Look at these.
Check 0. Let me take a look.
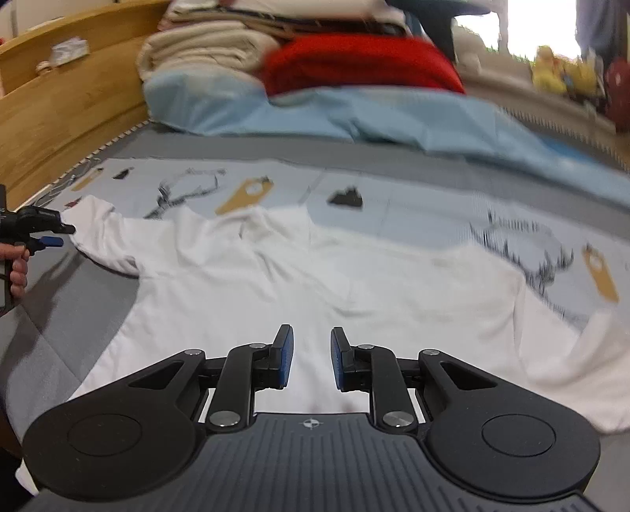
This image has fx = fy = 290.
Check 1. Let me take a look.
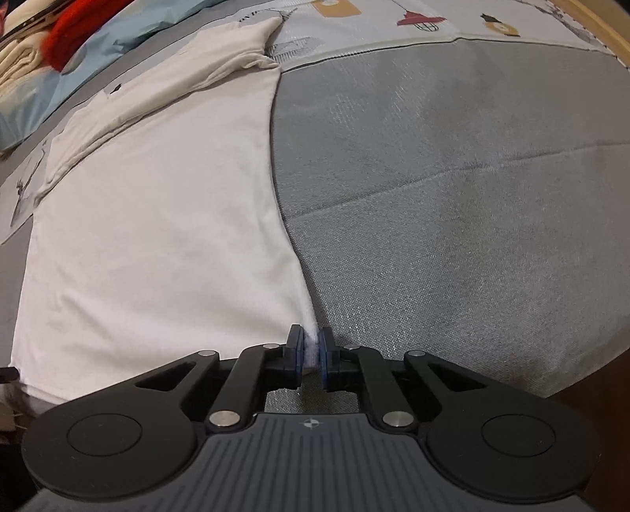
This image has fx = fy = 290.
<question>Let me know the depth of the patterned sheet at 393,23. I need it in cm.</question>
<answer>Maybe 28.9 cm.</answer>
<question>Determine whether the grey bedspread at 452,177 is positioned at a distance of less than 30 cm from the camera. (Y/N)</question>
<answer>Y</answer>
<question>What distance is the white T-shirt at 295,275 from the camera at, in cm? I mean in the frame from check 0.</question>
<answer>About 34.3 cm.</answer>
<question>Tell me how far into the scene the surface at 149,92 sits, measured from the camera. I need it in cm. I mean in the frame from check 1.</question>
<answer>It's about 34.6 cm away.</answer>
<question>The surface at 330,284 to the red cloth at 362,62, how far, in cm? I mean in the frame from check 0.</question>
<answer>roughly 58.9 cm</answer>
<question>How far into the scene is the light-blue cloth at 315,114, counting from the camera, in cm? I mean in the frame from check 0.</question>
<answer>Roughly 70.0 cm from the viewpoint.</answer>
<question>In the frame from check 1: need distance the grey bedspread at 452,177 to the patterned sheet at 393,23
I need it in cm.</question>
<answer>Around 27.6 cm.</answer>
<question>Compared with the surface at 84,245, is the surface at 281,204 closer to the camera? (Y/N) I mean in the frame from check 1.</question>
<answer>Y</answer>
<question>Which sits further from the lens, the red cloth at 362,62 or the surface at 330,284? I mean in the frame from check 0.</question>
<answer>The red cloth at 362,62 is deeper.</answer>
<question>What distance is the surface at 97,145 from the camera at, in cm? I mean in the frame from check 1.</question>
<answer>That's 34.1 cm.</answer>
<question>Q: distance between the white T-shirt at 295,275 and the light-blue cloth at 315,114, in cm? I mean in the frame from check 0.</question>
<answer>They're about 54.1 cm apart.</answer>
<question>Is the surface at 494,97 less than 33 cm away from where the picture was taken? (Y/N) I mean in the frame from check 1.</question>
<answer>Y</answer>
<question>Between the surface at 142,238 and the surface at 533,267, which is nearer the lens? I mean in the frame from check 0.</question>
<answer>Looks like the surface at 533,267.</answer>
